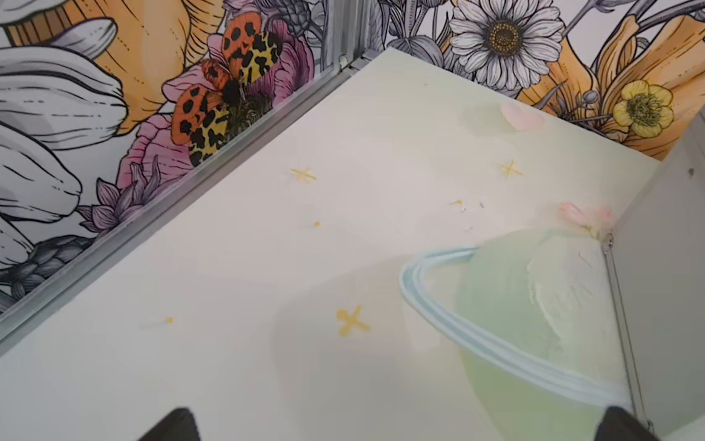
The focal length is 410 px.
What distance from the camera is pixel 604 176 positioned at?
0.405 meters

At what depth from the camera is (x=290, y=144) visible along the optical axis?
0.398m

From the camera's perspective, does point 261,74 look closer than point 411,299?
No

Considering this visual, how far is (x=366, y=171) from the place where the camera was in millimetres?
384

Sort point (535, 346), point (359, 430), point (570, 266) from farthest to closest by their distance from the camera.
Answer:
point (570, 266), point (535, 346), point (359, 430)

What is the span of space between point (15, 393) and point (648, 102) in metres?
0.561

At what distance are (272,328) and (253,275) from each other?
4.2 centimetres

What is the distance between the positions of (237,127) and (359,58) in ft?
0.634

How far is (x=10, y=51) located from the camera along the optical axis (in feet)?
0.833

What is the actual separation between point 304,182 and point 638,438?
312 millimetres

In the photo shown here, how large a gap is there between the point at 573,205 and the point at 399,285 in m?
0.197

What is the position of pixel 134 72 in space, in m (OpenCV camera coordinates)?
(-0.158, -0.103, 0.325)

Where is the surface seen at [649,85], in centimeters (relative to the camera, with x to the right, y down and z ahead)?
(31.7, -13.4, 39.9)

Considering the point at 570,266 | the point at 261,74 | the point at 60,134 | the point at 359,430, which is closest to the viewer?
the point at 359,430

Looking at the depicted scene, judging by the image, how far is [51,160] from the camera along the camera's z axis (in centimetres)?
30.8

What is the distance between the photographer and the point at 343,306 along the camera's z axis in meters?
0.292

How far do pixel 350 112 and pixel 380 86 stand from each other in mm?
63

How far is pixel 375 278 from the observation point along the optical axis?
30.8 cm

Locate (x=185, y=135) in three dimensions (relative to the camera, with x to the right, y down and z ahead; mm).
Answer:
(-149, -74, 397)

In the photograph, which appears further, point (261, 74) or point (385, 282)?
point (261, 74)

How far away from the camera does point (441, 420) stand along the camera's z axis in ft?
0.810

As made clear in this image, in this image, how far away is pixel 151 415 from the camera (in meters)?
0.245

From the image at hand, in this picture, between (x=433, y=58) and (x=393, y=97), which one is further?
(x=433, y=58)
